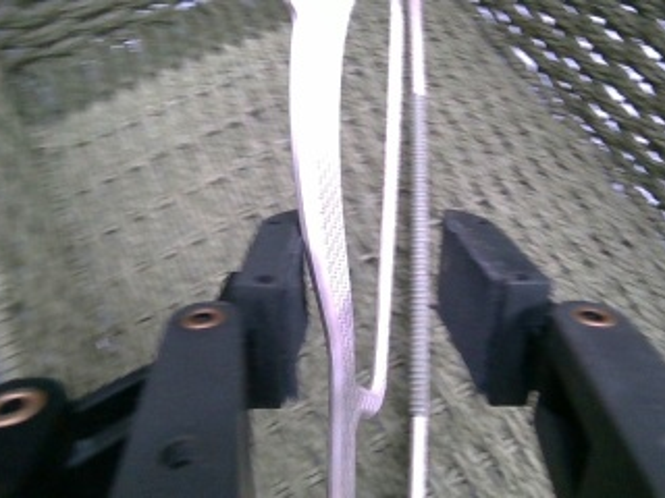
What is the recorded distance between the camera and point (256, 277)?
0.080m

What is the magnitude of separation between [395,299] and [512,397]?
4.64 inches

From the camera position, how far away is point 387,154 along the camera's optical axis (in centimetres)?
22.8

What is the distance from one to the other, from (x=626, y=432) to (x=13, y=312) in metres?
0.158

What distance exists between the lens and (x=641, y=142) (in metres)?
0.200

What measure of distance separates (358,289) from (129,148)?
0.138m

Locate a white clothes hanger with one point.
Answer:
(325, 208)

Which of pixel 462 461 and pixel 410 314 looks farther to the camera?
pixel 410 314

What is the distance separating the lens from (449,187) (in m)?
0.220

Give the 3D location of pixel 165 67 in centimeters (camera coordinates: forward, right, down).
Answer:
(25.2, -9.2, -10.1)

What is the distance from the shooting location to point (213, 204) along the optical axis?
0.219 meters

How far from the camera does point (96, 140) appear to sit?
0.235 m

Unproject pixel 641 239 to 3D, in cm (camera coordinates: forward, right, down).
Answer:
(20.7, 14.5, -0.4)

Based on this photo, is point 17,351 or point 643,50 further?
point 643,50

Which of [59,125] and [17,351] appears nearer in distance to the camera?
[17,351]

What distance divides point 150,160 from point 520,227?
18.5cm

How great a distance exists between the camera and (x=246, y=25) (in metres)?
0.262

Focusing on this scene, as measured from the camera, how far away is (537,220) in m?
0.212
